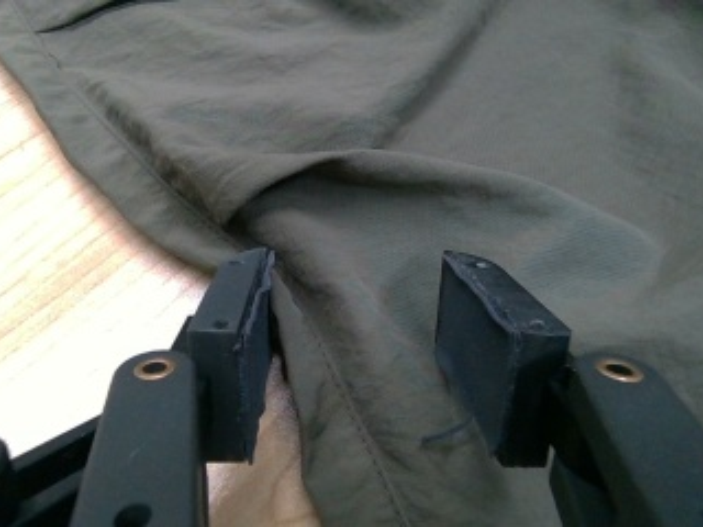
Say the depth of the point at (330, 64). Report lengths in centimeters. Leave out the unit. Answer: 13.8
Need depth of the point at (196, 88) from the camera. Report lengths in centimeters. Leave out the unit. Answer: 12.8
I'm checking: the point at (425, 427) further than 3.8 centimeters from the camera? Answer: yes
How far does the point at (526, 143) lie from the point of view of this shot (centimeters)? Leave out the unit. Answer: 13.1
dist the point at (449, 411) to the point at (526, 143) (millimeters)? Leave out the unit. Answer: 78
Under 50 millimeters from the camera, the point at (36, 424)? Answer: no
